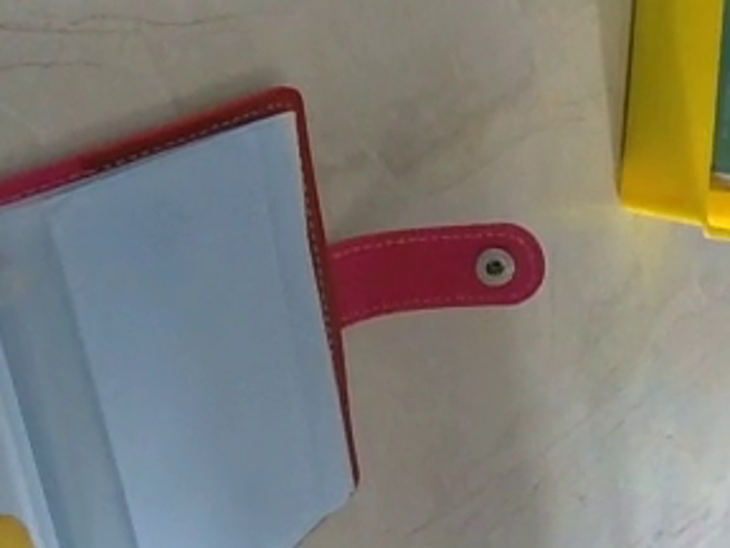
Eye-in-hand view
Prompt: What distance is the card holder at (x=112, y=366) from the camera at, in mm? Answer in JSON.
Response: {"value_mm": 184}

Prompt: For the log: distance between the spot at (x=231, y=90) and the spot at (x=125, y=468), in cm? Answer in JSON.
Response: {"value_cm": 7.9}

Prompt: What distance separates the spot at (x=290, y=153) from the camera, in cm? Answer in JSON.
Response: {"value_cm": 21.9}

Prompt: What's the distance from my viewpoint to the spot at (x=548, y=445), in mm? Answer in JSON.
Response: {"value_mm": 365}

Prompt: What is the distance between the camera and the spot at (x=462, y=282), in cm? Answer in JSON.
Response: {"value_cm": 24.6}

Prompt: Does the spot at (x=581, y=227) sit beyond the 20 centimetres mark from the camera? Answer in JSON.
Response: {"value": true}

